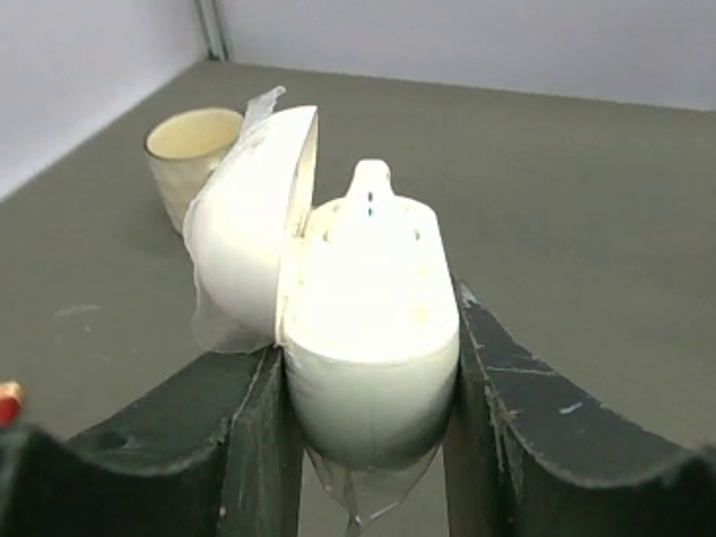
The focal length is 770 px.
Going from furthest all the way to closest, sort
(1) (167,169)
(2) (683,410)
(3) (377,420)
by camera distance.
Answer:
(1) (167,169), (2) (683,410), (3) (377,420)

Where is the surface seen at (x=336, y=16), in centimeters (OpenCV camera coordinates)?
(-2.7, -31.1, 92.3)

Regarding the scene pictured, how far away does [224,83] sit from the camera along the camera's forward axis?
0.931 meters

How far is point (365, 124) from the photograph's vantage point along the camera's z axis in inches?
31.25

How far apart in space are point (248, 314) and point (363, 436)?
2.2cm

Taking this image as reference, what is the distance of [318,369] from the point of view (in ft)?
0.320

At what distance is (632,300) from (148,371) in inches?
13.54

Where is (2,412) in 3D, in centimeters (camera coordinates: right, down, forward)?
(-23.5, 9.5, 51.8)

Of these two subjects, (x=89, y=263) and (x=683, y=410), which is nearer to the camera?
(x=683, y=410)

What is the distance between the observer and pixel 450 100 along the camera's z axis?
0.810 m

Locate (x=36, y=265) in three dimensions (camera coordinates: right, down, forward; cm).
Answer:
(-28.0, -0.3, 67.0)

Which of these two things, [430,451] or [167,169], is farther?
[167,169]

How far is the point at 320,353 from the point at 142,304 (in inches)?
21.18

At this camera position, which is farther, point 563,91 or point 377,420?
point 563,91

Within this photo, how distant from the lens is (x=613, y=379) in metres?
0.488

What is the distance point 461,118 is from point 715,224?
280mm

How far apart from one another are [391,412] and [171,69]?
95.9 cm

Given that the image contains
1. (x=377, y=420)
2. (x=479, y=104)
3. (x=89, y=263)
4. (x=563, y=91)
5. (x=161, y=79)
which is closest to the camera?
(x=377, y=420)

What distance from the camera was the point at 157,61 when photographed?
0.958 m

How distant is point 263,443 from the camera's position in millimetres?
87

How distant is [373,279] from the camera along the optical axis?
107 millimetres

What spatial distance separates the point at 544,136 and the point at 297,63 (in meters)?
0.401

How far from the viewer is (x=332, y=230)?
0.392ft
